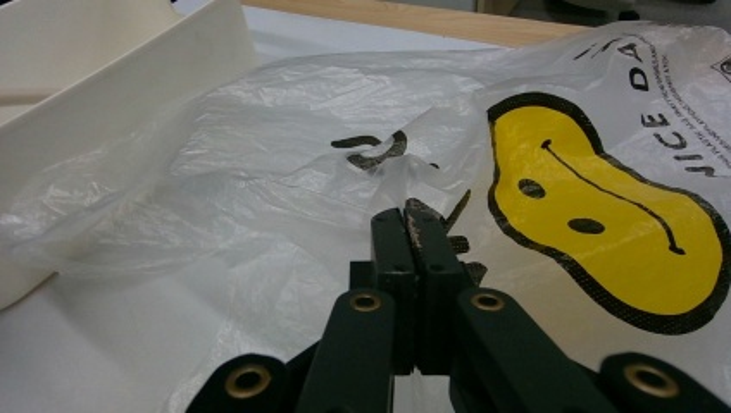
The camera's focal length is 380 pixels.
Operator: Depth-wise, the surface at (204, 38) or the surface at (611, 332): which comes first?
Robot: The surface at (611, 332).
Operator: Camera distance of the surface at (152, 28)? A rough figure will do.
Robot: About 37 centimeters.
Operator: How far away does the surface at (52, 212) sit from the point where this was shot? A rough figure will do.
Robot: About 21 centimeters.
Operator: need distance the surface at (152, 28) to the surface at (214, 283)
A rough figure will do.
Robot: About 30 centimeters.
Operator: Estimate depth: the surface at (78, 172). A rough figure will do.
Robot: About 21 centimeters.
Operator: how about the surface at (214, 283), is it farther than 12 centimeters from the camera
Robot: Yes.
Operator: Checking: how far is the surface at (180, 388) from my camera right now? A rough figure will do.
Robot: About 18 centimeters.
